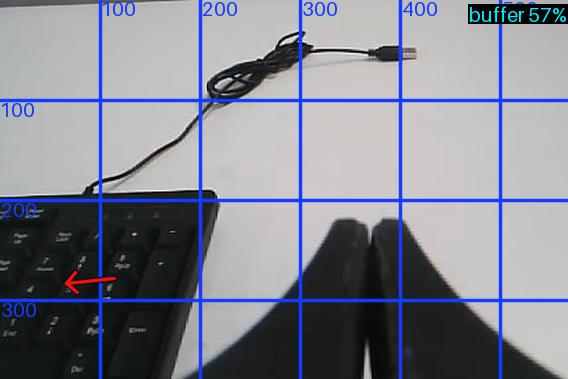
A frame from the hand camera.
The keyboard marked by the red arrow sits 24 centimetres from the gripper's fingertips.
